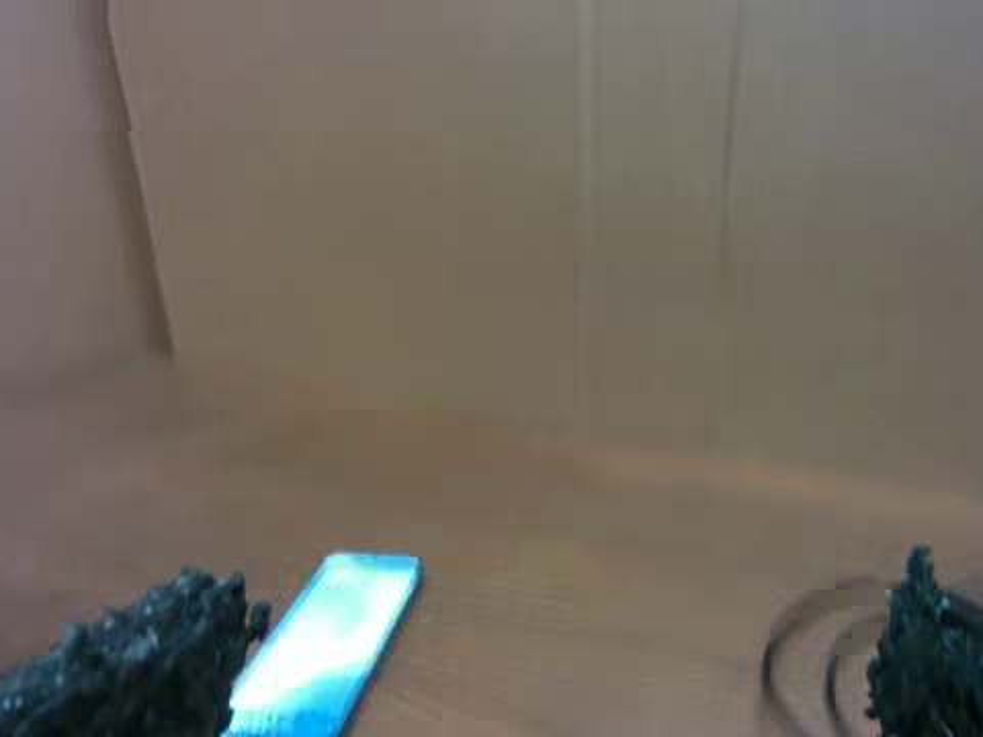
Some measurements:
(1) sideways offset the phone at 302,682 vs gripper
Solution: From here, 154 millimeters left.
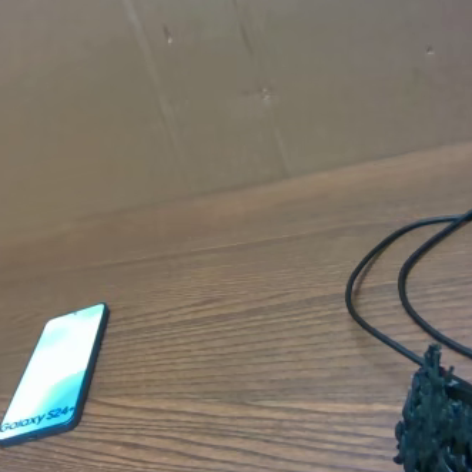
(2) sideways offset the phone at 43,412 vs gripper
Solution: From here, 121 millimeters left.
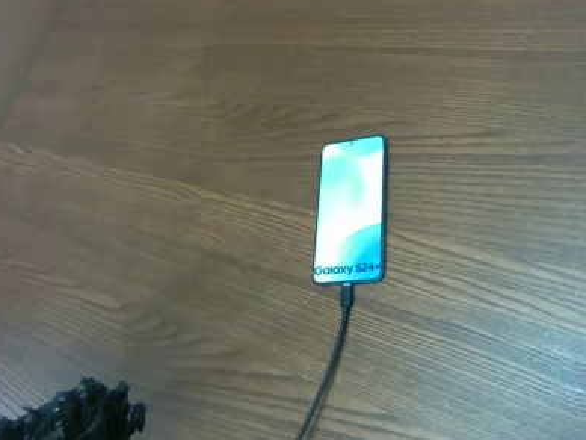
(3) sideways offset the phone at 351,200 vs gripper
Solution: From here, 18 millimeters left.
